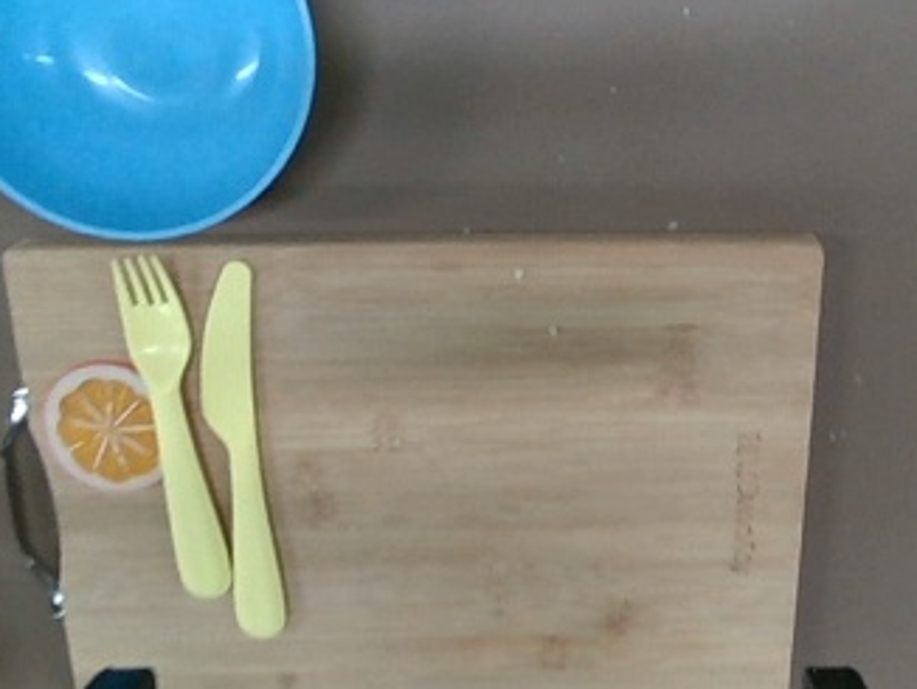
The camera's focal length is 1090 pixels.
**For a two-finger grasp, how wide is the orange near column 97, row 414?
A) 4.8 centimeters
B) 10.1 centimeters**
A

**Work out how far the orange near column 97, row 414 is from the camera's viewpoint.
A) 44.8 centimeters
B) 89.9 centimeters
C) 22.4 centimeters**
A

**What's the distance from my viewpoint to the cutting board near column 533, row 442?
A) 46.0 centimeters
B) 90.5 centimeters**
A

